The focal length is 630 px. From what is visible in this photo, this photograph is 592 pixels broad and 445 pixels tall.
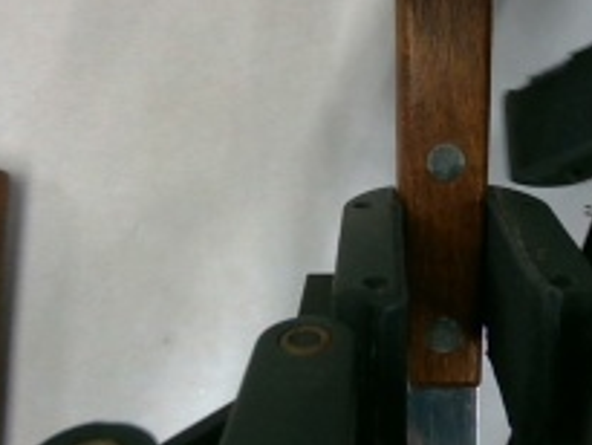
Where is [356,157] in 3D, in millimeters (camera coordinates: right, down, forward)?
(14, -15, 146)

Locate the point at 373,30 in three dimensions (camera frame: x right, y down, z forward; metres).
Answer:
(0.018, -0.045, 0.143)

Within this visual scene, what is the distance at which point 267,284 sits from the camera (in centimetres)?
14.8

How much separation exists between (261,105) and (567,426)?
0.098m

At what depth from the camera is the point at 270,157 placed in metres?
0.144

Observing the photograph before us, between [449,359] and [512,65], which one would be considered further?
[512,65]

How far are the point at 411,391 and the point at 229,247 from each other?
0.067 metres

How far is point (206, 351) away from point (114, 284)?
2.5 centimetres

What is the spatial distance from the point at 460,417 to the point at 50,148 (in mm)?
101

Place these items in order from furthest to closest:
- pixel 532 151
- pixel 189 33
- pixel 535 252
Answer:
1. pixel 189 33
2. pixel 532 151
3. pixel 535 252

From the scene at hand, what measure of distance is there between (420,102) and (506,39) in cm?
7.8

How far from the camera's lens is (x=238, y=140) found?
5.65 inches

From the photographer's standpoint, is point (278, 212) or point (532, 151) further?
point (278, 212)

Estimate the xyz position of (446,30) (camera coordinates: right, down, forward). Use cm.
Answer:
(2.0, -2.5, 8.0)

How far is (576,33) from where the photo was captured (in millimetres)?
147

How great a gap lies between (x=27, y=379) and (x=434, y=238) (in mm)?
102

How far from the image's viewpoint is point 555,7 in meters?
0.146

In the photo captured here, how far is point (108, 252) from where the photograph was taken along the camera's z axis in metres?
0.144

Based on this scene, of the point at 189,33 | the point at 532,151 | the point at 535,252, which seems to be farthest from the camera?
the point at 189,33

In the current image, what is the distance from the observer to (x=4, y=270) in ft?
0.466

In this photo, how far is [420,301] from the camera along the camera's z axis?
8.7 cm

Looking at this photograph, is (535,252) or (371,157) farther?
(371,157)

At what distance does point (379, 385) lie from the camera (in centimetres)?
7.1
